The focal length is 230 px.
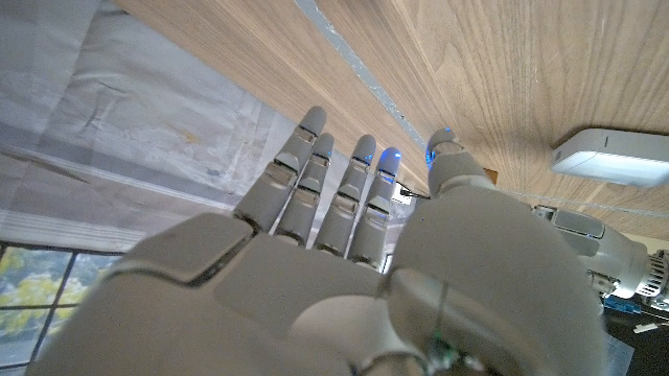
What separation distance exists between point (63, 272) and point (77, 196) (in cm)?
9.0

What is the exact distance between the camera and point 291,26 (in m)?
0.241

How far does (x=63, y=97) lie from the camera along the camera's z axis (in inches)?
10.96

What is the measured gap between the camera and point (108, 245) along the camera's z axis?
32.1cm

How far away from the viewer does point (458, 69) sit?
0.744 feet

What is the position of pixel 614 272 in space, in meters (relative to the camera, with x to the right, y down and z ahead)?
(0.322, 0.082, 0.272)

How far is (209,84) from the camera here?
39.4cm

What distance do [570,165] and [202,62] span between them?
53.5cm

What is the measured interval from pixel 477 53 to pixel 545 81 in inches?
2.70

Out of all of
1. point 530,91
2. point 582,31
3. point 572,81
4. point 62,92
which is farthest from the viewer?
point 62,92

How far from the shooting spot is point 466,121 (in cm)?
31.1

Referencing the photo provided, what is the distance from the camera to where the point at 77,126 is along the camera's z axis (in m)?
0.289

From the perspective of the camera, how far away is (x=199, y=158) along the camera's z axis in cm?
39.2

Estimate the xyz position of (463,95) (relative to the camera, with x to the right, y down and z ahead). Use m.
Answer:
(0.141, -0.105, 0.262)

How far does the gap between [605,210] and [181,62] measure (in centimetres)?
80.9

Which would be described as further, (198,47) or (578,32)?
(198,47)

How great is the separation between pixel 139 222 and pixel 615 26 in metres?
0.527

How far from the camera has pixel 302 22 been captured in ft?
0.754

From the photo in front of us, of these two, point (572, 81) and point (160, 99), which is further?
point (160, 99)

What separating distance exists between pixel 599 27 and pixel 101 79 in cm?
50.1

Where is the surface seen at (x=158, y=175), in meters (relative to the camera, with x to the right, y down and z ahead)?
(-0.273, -0.028, 0.352)

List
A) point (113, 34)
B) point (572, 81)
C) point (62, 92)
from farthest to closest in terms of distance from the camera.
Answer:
point (113, 34), point (62, 92), point (572, 81)
